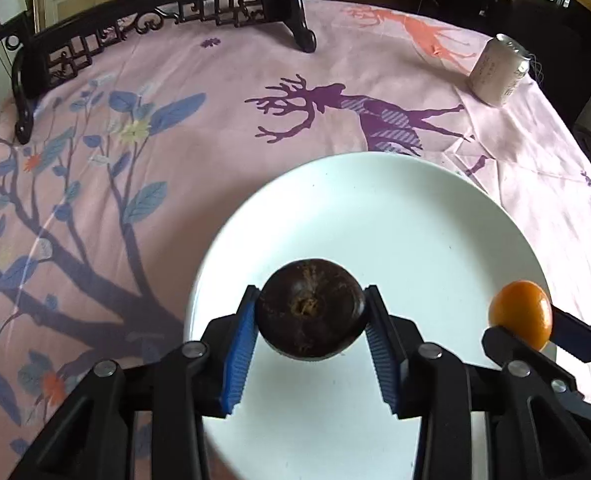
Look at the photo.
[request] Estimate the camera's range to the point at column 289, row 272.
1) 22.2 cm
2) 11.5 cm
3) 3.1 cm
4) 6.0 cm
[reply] 2
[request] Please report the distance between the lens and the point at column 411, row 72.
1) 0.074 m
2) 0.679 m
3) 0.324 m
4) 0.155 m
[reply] 3
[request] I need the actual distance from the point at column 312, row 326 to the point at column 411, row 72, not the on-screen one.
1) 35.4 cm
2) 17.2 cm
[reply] 1
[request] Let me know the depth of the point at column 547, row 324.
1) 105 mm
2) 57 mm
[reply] 1
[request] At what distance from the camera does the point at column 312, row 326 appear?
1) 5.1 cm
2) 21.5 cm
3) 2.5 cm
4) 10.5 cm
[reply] 4
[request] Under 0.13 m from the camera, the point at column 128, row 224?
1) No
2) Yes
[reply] 1
